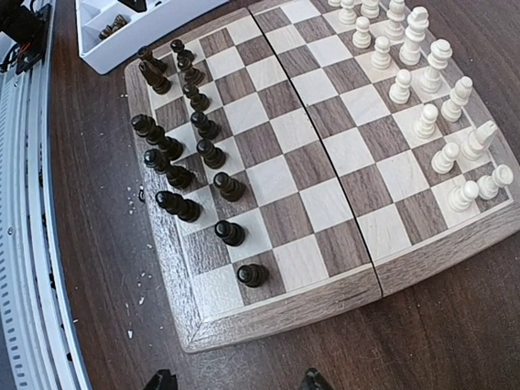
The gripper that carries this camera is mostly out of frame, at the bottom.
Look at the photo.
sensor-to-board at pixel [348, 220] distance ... 19 cm
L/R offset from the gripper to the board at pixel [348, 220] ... right 7 cm
